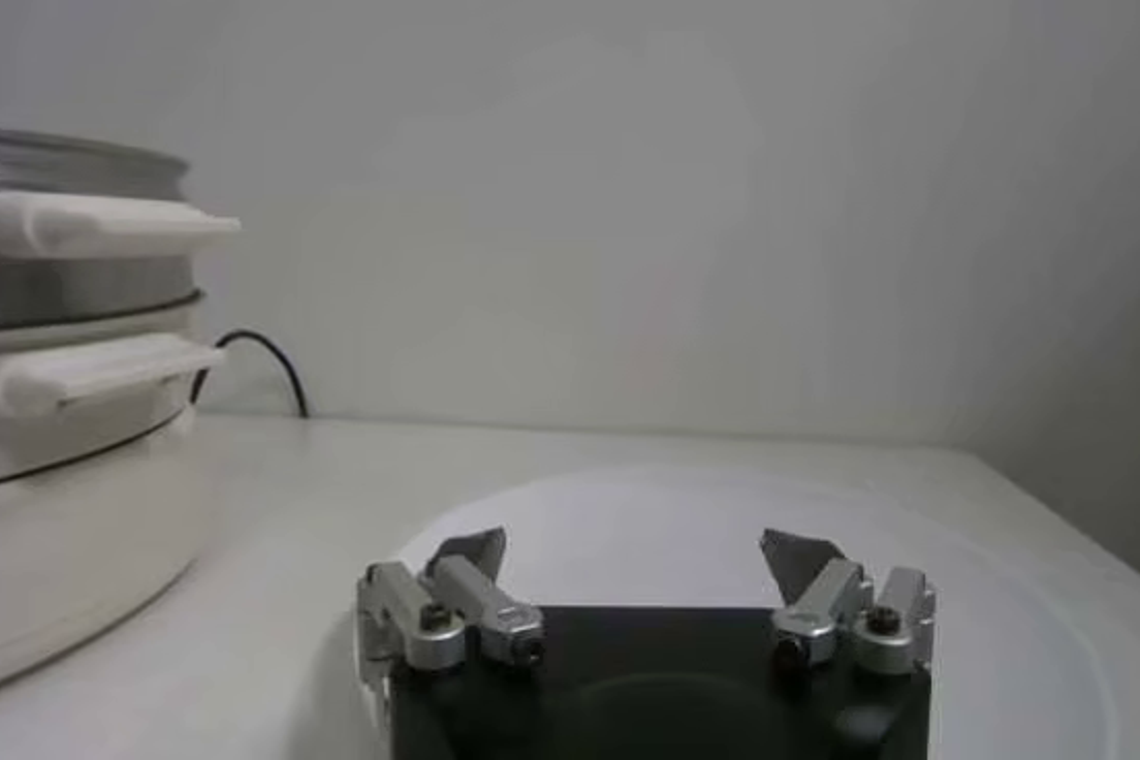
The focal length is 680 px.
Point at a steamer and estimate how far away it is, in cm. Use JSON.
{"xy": [40, 228], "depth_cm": 24.9}
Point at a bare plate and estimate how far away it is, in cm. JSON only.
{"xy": [719, 507], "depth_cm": 44.4}
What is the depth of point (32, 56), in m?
0.627
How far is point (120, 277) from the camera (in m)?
0.305
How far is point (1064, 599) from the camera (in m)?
0.371
